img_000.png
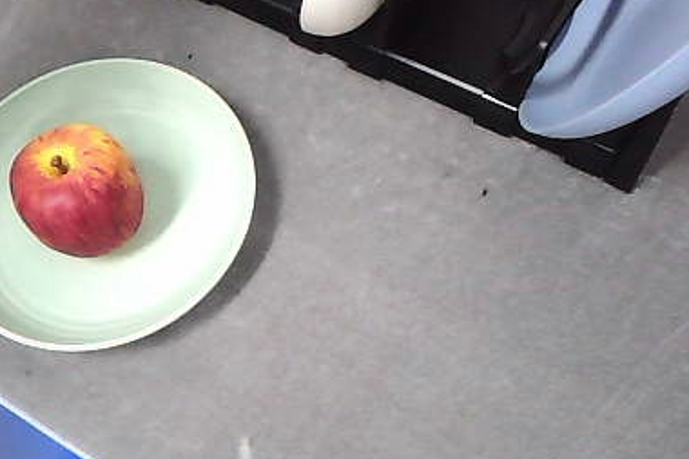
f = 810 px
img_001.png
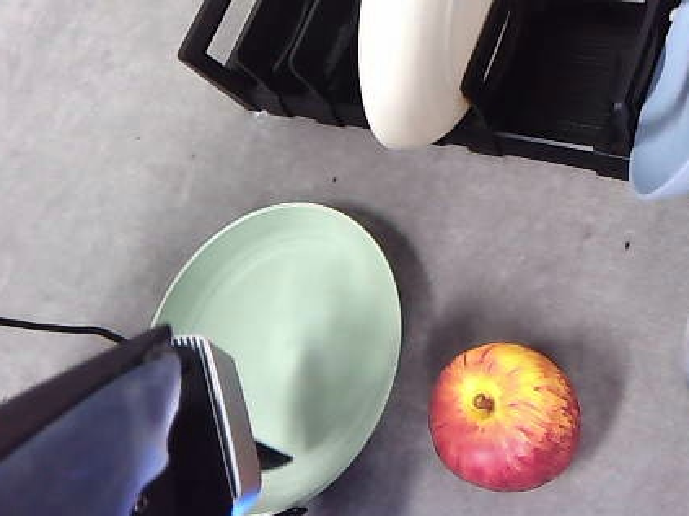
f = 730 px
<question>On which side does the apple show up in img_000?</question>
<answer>Left</answer>
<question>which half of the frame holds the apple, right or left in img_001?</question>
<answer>Right</answer>
